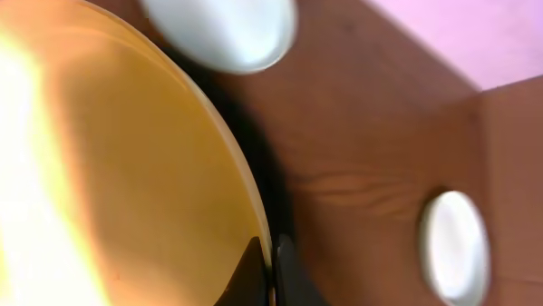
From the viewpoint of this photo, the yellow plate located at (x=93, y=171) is 0.138 m away.
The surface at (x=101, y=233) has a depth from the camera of 0.141 m.
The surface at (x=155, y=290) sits 0.128 m from the camera.
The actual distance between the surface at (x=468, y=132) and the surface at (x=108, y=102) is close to 0.695 m.
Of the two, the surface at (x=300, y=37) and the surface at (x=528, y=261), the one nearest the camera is the surface at (x=300, y=37).
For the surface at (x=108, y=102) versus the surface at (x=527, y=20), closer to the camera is the surface at (x=108, y=102).
